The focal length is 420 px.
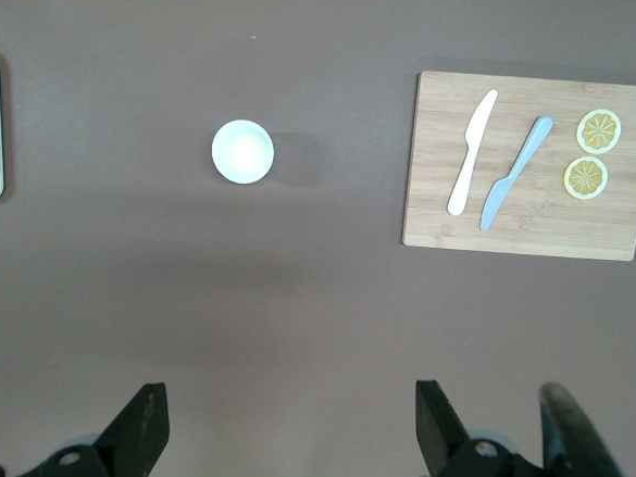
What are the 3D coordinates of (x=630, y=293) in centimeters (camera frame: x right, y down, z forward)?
(46.0, 8.2, 61.4)

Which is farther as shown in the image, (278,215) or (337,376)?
(337,376)

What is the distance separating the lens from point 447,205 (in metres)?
0.585

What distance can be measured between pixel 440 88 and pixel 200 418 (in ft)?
2.010

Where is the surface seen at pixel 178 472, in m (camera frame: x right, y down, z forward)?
(-0.229, 0.385, 0.691)

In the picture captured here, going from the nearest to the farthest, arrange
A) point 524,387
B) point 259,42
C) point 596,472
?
point 596,472 < point 259,42 < point 524,387

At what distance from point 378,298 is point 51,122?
1.755 ft

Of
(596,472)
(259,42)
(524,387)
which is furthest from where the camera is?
(524,387)

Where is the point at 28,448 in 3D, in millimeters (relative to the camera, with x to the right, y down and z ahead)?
(-476, 346, 692)

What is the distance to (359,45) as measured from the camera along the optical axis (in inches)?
22.08

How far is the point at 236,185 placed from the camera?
1.973 feet

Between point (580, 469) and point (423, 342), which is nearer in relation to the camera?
point (580, 469)

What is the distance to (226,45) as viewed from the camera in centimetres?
56.6

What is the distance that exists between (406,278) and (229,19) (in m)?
0.437

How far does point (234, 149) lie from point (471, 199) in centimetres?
32.8

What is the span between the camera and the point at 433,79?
55.4 cm

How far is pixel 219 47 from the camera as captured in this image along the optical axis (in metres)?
0.567

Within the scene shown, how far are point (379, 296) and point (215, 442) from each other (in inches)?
14.14

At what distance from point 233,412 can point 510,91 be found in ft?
2.045

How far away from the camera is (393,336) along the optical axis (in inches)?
25.07

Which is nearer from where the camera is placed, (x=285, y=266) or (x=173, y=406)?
(x=285, y=266)

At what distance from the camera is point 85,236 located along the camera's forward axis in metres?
0.621

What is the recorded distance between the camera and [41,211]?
616 millimetres
